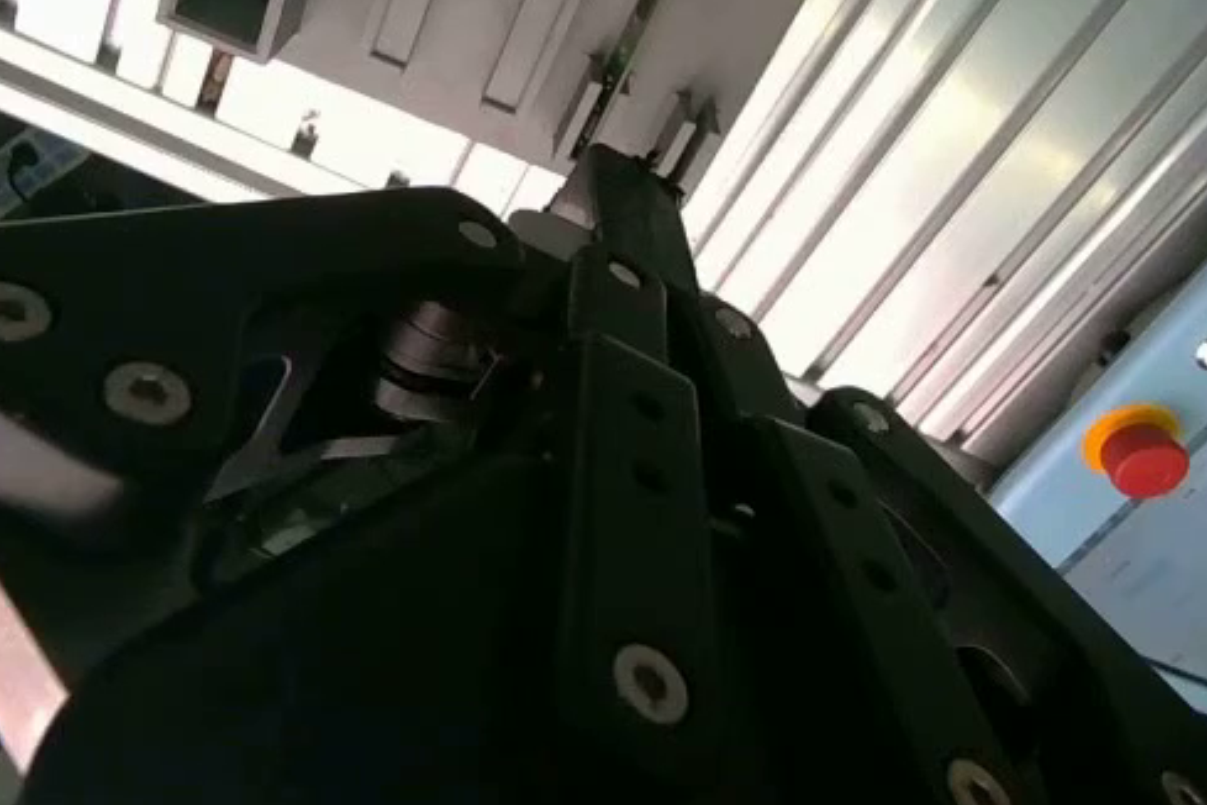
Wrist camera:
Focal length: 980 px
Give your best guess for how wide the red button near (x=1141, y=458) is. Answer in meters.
Close to 0.031 m.

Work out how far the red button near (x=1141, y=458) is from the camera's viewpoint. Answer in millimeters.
Roughly 373 mm from the viewpoint.

